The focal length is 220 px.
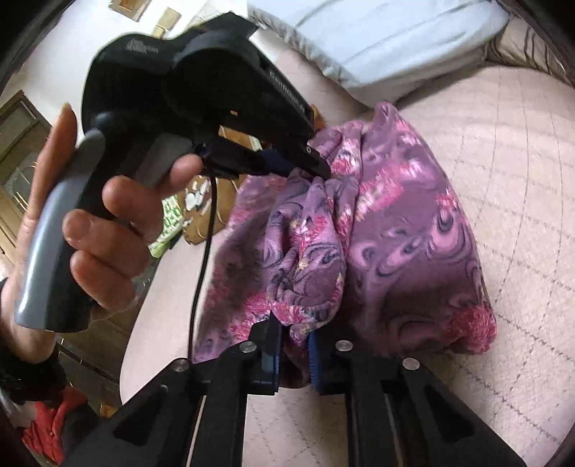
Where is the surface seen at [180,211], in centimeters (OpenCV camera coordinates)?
(-36.1, -11.4, 66.1)

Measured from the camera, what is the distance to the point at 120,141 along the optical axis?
2.49 inches

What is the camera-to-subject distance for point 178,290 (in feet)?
1.469

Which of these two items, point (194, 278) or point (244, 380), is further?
point (194, 278)

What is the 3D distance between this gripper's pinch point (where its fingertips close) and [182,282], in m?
0.406

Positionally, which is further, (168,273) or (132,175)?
(168,273)

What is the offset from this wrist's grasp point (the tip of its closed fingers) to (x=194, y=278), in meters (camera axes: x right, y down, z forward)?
(-0.189, 0.027, 0.275)

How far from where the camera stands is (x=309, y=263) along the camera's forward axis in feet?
0.368

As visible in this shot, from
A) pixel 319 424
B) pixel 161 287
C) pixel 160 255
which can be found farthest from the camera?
pixel 160 255

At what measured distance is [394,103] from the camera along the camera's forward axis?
0.854ft

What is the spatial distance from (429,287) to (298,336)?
67 mm

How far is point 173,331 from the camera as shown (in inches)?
13.55

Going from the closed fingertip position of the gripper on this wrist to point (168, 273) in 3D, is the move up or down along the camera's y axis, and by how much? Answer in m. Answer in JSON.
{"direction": "down", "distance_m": 0.057}

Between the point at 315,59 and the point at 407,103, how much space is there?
0.156 m

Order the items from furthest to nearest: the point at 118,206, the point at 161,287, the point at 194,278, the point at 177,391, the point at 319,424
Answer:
the point at 161,287 > the point at 194,278 > the point at 319,424 > the point at 118,206 > the point at 177,391

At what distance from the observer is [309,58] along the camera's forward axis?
0.273 meters

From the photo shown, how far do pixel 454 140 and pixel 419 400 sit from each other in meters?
0.207

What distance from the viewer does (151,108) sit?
68mm

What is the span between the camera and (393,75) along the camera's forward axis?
195 mm

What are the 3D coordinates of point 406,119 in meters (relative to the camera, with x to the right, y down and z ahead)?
(0.146, -0.158, 0.218)

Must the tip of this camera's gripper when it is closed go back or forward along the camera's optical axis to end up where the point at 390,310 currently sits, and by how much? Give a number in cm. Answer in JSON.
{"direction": "back", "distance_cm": 2.7}

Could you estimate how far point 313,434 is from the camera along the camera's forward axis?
97 mm

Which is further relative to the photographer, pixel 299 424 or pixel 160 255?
pixel 160 255

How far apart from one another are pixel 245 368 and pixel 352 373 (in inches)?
1.48

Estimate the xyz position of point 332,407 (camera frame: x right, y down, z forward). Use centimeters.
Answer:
(2.5, 9.6, 10.4)

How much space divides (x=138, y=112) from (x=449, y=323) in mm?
169
